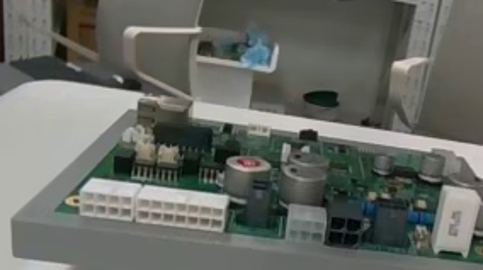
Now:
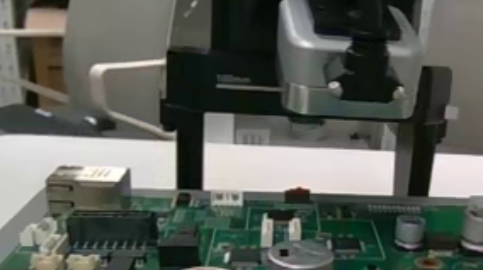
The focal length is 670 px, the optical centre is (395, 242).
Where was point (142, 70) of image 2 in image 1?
[172, 37]
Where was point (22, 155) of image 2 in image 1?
[69, 99]
